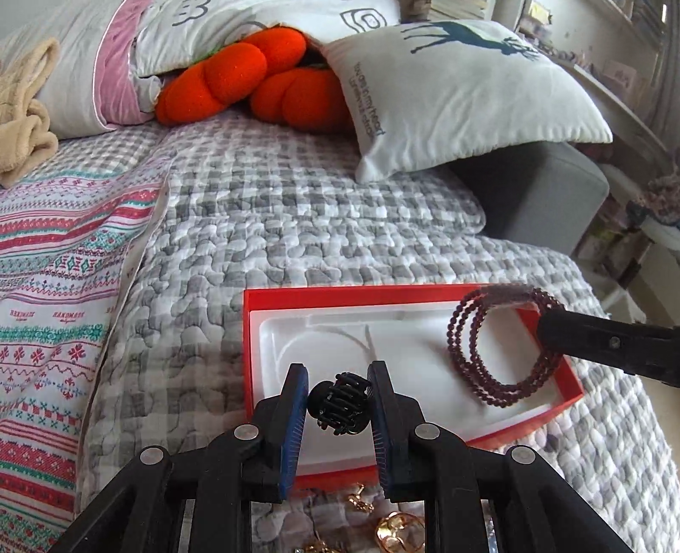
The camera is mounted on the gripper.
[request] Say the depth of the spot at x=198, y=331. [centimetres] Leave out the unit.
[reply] 19.2
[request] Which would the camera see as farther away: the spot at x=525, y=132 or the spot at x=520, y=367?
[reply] spot at x=525, y=132
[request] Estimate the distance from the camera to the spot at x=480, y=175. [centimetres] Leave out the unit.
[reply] 43.2
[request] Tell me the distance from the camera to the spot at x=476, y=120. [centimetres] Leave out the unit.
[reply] 33.1
